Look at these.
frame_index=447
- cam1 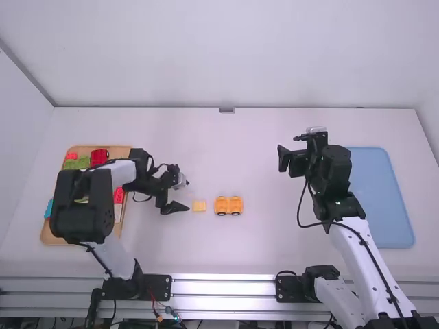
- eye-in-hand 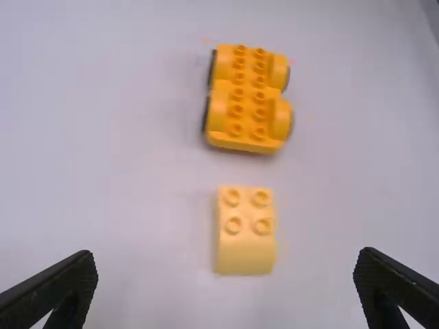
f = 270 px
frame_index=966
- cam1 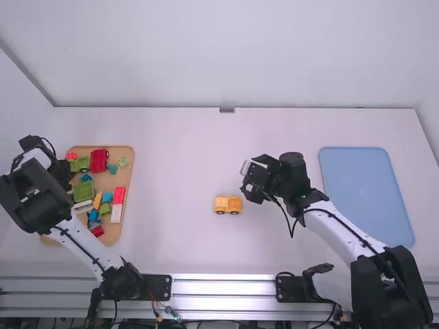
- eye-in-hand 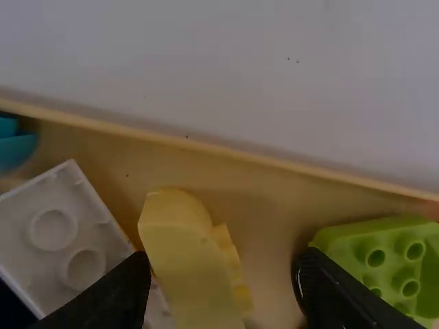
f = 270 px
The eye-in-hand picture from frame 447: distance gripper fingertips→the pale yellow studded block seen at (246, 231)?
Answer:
about 4.9 centimeters
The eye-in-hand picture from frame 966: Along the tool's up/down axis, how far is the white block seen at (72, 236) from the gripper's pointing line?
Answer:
up 1.3 centimeters
